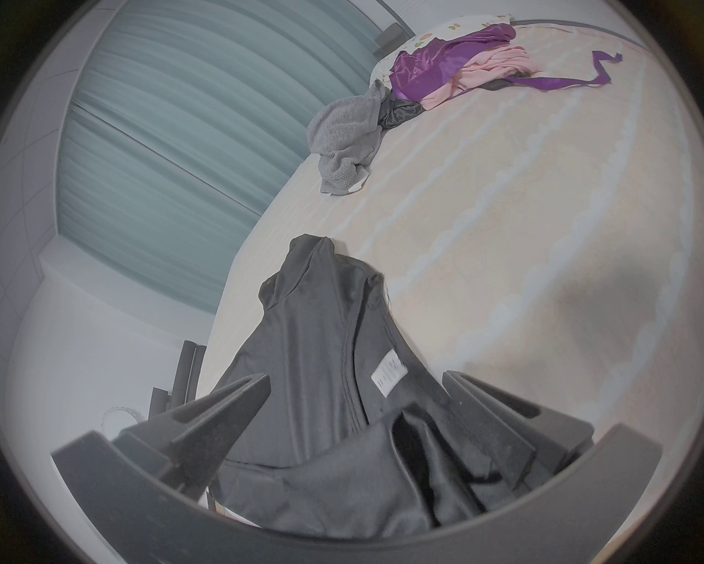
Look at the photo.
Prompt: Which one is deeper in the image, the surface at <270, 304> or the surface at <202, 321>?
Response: the surface at <202, 321>

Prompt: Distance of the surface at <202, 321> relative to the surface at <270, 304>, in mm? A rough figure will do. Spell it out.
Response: two thousand five hundred two millimetres

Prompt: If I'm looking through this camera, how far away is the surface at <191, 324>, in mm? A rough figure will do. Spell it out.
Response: one thousand eight hundred ninety millimetres

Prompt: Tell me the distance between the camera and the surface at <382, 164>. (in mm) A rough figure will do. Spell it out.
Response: two hundred eighty-two millimetres

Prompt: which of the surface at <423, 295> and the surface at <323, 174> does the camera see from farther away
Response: the surface at <323, 174>

